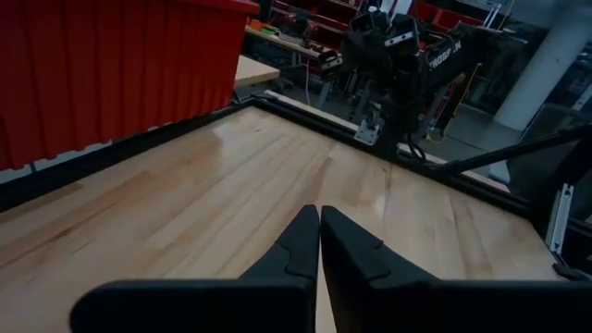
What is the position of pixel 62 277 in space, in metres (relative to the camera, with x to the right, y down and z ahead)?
(-0.218, 0.099, 0.274)

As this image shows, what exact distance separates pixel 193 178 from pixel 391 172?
0.45 m

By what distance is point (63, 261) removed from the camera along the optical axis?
11.30 inches

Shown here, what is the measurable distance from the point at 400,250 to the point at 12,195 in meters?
0.50

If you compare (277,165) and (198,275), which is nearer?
(198,275)

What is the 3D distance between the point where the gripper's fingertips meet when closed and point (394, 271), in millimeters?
49

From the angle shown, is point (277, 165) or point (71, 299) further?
point (277, 165)

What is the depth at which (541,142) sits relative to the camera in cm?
66.2

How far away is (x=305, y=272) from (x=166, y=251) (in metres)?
0.32

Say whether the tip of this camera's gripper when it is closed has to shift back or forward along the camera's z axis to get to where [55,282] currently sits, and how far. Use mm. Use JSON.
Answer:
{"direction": "forward", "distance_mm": 158}

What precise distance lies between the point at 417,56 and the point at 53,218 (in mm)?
610

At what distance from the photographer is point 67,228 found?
1.050ft

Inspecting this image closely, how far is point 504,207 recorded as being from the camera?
0.70m

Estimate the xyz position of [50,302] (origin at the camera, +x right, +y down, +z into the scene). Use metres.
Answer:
(-0.212, 0.113, 0.253)

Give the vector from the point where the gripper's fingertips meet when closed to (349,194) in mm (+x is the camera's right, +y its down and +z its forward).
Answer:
(84, 27, 447)

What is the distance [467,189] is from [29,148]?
80.0 cm

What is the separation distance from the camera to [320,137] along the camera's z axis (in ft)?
2.51

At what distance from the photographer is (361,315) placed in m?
0.06

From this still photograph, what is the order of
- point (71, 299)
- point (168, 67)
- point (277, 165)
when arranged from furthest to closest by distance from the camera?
point (277, 165), point (168, 67), point (71, 299)

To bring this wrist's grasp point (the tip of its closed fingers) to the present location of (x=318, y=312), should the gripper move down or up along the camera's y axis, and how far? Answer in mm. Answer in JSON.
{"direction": "down", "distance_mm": 136}

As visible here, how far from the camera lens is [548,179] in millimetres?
654

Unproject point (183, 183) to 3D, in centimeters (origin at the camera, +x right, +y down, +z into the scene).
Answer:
(-17.1, 2.1, 44.6)

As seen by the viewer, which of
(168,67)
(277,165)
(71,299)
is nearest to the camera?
(71,299)

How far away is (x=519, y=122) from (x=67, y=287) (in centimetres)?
539.0

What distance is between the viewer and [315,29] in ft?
10.17

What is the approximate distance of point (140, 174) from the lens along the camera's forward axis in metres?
0.43

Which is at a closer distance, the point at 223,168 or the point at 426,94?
the point at 223,168
